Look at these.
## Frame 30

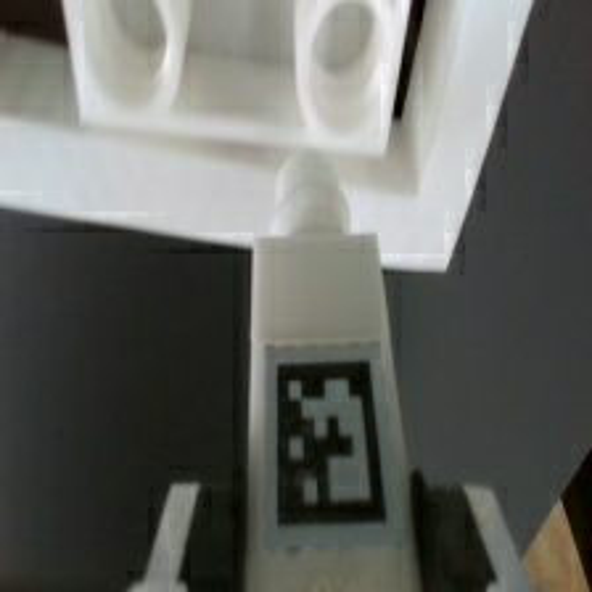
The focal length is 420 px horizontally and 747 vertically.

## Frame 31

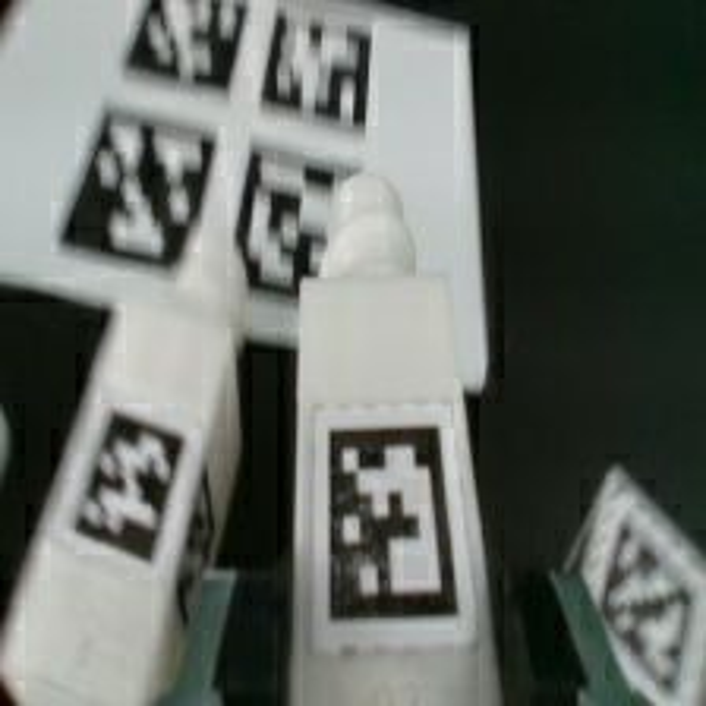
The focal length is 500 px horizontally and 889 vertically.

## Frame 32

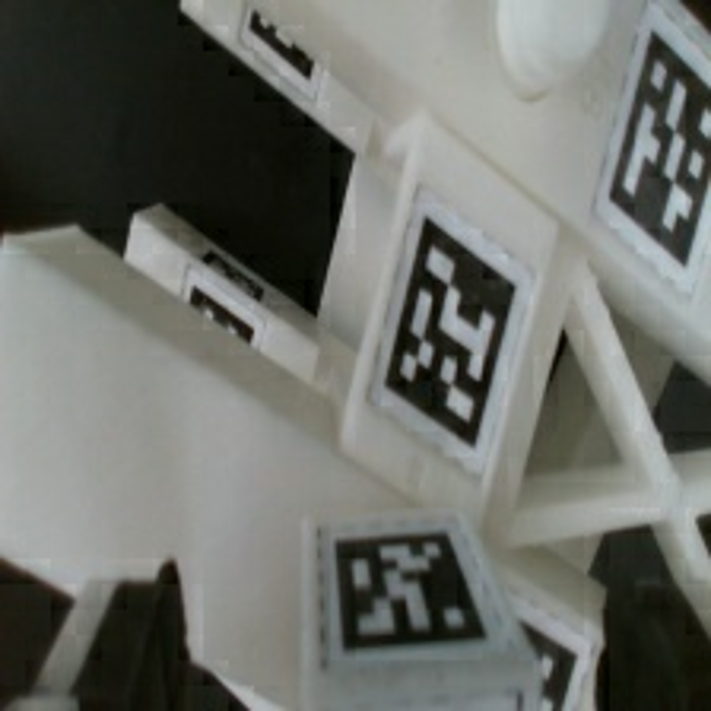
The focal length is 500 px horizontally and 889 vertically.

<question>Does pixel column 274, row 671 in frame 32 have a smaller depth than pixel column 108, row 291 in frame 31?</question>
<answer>Yep</answer>
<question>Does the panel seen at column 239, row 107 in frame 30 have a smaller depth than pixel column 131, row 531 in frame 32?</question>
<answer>Nope</answer>
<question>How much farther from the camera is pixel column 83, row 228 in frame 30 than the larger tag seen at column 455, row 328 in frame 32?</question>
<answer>9 cm</answer>
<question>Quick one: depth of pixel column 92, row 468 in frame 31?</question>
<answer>12 cm</answer>
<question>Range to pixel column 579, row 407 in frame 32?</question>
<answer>19 cm</answer>
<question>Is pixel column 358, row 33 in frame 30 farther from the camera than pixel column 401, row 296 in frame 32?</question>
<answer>Yep</answer>
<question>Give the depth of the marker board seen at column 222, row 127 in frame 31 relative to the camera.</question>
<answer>22 cm</answer>
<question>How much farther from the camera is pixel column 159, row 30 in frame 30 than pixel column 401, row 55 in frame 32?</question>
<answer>6 cm</answer>
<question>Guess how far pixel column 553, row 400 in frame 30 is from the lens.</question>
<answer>25 cm</answer>
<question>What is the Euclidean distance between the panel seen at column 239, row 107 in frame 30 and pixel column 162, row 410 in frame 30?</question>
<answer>13 cm</answer>
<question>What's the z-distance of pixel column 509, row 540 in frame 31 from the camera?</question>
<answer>16 cm</answer>
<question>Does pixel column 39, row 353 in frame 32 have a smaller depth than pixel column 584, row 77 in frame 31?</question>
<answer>Yep</answer>
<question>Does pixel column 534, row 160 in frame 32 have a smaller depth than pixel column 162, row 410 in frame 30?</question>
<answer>Yep</answer>
